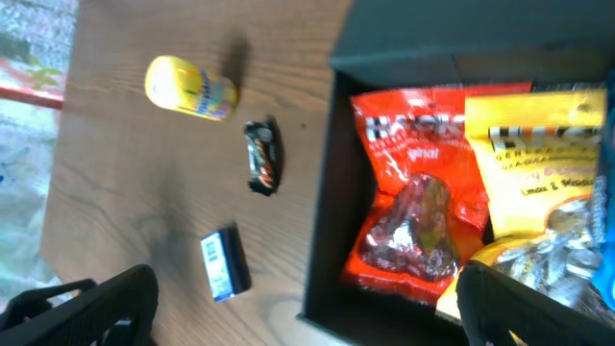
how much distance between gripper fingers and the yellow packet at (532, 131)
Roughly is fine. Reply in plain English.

It measures 17 centimetres.

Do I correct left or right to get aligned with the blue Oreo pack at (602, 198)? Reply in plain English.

right

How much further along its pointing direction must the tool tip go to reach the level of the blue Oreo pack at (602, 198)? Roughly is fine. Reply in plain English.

5 centimetres.

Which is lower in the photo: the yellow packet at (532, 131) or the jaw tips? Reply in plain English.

In the photo, the jaw tips appear lower than the yellow packet at (532, 131).

